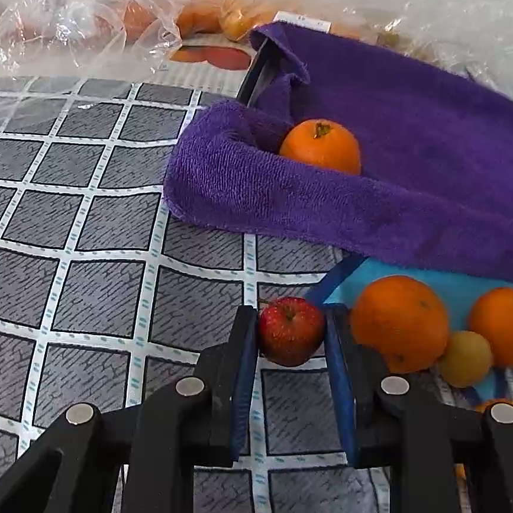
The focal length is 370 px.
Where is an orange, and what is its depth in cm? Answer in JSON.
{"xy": [506, 326], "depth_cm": 13.4}
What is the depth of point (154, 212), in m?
0.157
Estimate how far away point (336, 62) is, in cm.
29.0
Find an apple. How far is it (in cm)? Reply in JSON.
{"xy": [289, 330], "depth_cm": 10.8}
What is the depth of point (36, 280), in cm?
12.6
